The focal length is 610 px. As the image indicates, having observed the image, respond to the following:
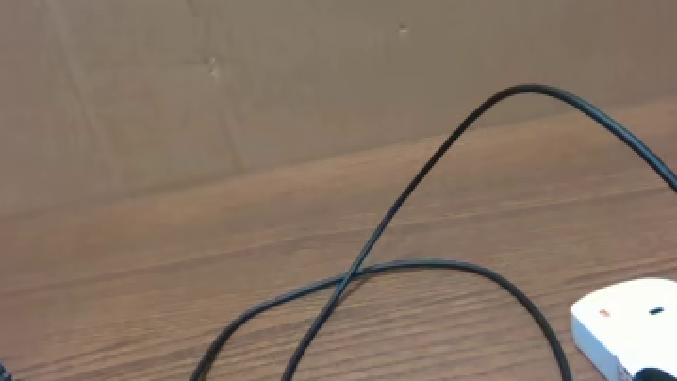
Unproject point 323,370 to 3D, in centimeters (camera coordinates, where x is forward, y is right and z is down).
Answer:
(36.7, -0.9, 10.7)

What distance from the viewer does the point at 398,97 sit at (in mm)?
611

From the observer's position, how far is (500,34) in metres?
0.579

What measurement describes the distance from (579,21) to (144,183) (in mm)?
476

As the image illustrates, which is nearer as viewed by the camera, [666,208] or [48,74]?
[666,208]

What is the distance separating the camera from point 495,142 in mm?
580

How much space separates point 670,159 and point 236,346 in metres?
0.365

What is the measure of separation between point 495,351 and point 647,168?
228mm

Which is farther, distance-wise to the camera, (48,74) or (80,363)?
(48,74)

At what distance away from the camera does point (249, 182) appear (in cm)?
62.8

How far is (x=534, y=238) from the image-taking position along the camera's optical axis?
43.4 centimetres

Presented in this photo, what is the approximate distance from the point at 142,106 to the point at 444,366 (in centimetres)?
43.0

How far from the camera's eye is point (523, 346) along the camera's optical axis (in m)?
0.349

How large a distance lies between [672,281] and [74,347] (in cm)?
39.3

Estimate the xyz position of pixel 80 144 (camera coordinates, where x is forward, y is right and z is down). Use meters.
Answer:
(0.656, -0.279, -0.050)

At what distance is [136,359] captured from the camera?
0.415m

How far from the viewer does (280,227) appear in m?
0.533

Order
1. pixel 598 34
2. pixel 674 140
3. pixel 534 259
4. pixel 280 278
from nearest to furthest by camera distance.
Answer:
1. pixel 534 259
2. pixel 280 278
3. pixel 674 140
4. pixel 598 34

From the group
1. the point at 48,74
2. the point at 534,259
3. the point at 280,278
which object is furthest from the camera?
the point at 48,74

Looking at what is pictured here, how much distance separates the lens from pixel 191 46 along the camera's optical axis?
0.601 metres

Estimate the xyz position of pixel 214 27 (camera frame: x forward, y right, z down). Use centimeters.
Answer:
(59.1, -12.2, -15.9)

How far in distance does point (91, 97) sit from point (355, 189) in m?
0.297

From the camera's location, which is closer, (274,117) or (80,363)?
(80,363)
